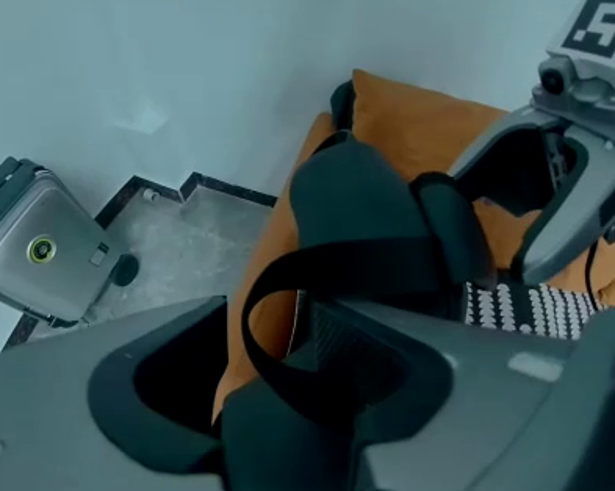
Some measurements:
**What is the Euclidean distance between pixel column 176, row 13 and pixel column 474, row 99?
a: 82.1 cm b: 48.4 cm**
a

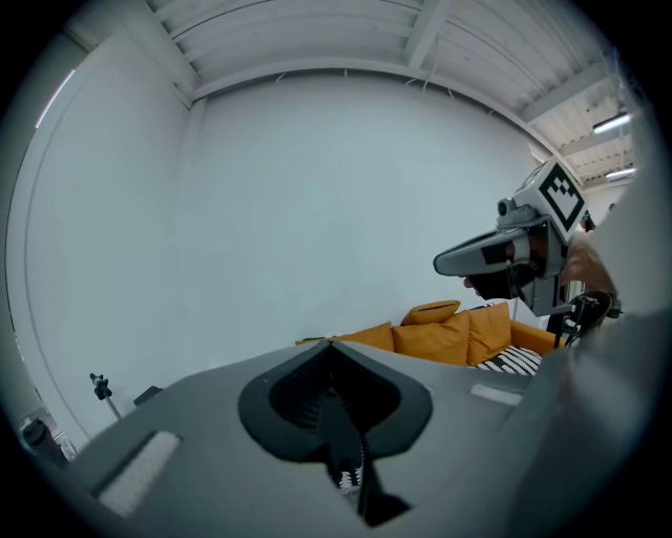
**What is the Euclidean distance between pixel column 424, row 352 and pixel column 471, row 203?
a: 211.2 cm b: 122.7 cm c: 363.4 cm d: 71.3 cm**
b

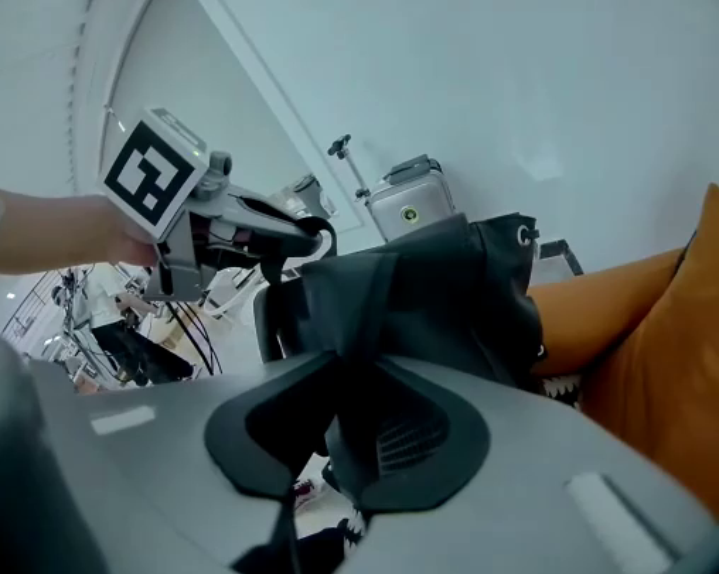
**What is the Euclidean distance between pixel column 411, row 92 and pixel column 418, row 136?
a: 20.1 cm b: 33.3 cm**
a

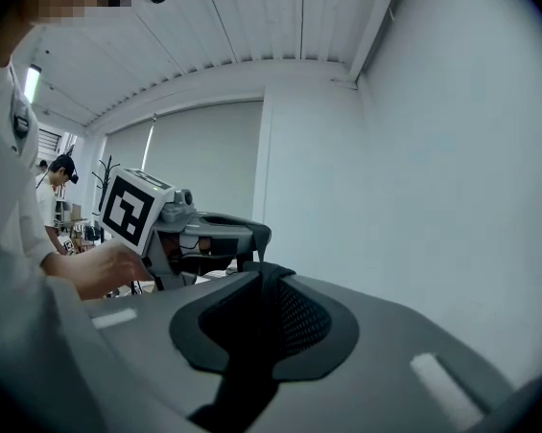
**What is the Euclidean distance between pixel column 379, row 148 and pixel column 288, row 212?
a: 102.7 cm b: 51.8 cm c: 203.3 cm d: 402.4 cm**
a

